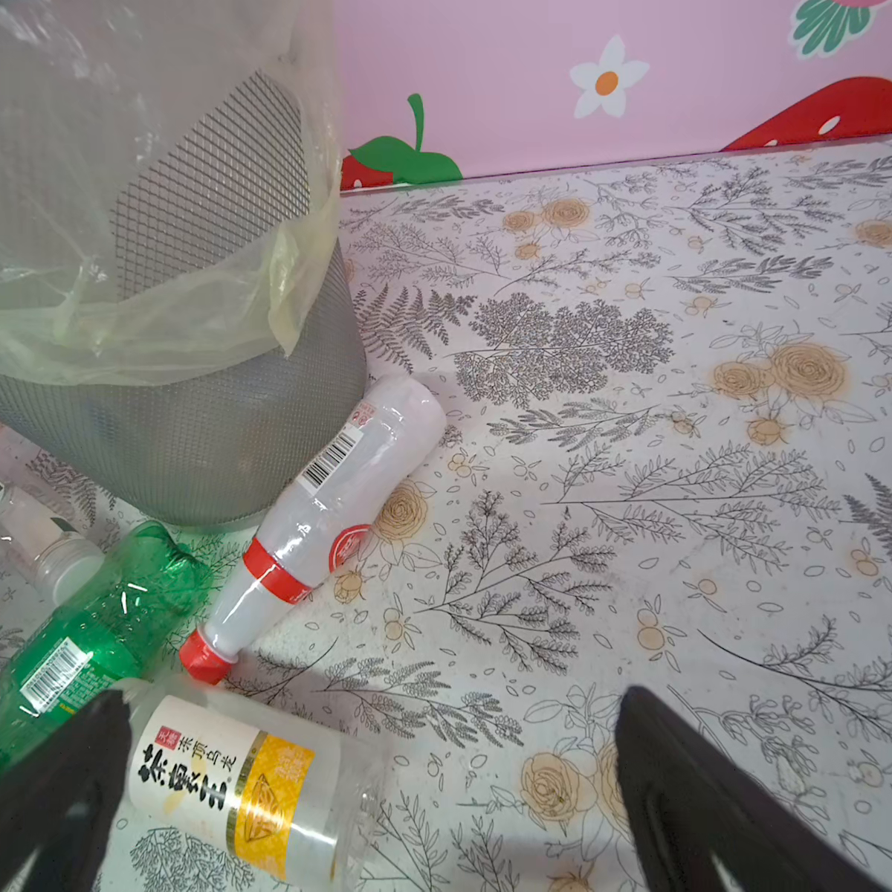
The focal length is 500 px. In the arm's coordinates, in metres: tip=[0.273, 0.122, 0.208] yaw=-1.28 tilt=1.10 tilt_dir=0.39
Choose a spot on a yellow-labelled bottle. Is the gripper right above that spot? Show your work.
Yellow-labelled bottle: at (238, 779)
Spot straight below the gripper: (447, 782)
Error right in the image ≈ -0.087 m
Error up in the image ≈ 0.000 m
Image right, in the arm's axes = (cos(yaw), sin(yaw)) = (cos(-1.28), sin(-1.28)) = (0.287, -0.958)
Image up, in the arm's axes = (-sin(yaw), cos(yaw)) = (0.958, 0.287)
Move = error right × image right + error up × image up = -0.087 × (0.287, -0.958) + 0.000 × (0.958, 0.287) = (-0.025, 0.083) m
Goal = tip + move = (0.273, 0.122) + (-0.025, 0.083) = (0.248, 0.205) m
Length of the move = √((-0.025)² + 0.083²) = 0.087 m
Lined up (within 0.02 m)? 0.087 ≥ 0.02, so no
